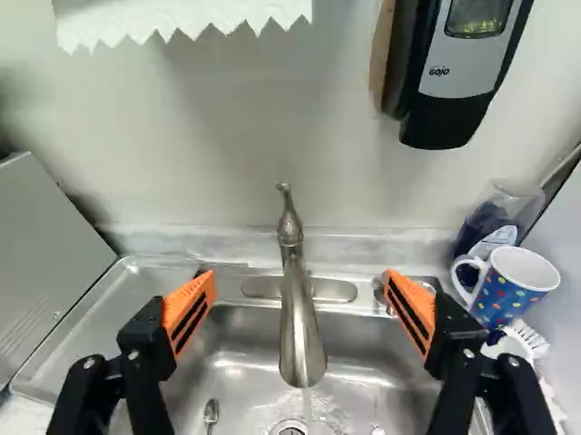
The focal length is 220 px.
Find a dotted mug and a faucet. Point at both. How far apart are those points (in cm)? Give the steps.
Dotted mug: at (517, 278), depth: about 30.9 cm
Faucet: at (303, 357), depth: about 21.8 cm
Gap across the image: about 32.0 cm
Depth gap = 30.9 - 21.8 = 9.1 cm
Total distance = sqrt(gap across the image^2 + depth gap^2) = sqrt(32.0^2 + 9.1^2) = 33.3 cm
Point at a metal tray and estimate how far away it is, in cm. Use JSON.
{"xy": [136, 278], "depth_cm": 55.4}
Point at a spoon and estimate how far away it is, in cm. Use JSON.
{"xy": [211, 411], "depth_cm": 49.3}
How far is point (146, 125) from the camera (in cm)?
39.3
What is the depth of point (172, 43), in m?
0.306
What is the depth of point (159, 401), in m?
0.085
